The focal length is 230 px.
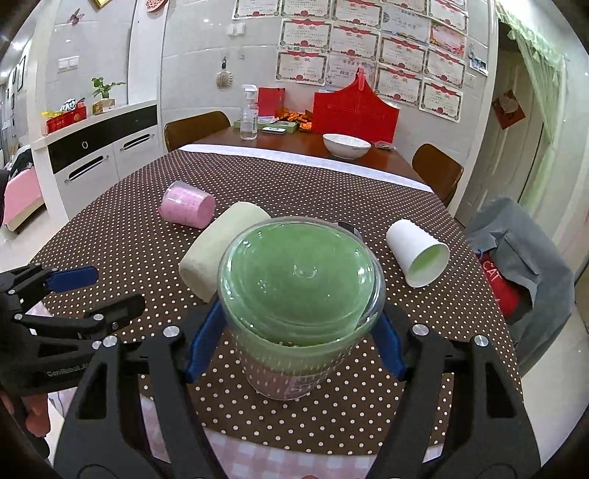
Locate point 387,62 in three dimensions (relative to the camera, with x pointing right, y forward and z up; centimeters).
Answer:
(50.0, 92.1, 90.1)

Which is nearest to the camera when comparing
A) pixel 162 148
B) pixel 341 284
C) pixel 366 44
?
pixel 341 284

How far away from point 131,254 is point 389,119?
3.649 ft

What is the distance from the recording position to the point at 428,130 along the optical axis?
1.08 m

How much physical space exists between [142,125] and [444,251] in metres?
1.64

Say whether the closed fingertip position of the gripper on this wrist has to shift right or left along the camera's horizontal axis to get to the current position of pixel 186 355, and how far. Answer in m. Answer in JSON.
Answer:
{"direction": "left", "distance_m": 0.040}

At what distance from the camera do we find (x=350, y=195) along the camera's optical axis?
488 mm

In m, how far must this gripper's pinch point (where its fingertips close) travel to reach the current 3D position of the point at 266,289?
0.05

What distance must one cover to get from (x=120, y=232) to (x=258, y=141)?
0.61 metres

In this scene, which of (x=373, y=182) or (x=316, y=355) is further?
(x=373, y=182)

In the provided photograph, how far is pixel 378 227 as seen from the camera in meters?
0.40

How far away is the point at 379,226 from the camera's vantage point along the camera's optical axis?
1.304ft

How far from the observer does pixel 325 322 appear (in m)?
0.08

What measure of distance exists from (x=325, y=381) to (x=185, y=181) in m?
0.48

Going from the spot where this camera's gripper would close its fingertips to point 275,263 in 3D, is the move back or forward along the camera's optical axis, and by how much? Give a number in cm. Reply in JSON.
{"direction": "back", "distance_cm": 3.4}

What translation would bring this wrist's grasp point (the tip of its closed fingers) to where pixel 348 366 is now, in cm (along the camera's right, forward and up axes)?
(5.0, 5.8, -9.8)

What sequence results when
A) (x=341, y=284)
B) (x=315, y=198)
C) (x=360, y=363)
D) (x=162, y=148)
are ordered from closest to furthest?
(x=341, y=284), (x=360, y=363), (x=315, y=198), (x=162, y=148)

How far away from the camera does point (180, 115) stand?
1253mm

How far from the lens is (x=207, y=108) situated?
3.992 feet

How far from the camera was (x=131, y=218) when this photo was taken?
1.109 ft

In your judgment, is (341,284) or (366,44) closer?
(341,284)

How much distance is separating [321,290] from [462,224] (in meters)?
2.69

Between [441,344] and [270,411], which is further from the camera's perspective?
[270,411]

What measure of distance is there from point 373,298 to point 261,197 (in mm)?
373

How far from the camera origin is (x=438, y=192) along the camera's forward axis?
0.77 m

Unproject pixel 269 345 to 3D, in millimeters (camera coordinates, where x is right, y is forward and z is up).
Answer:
(-10, 74, -43)

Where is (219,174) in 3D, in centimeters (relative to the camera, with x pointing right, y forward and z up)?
(-18.1, 51.1, 12.8)
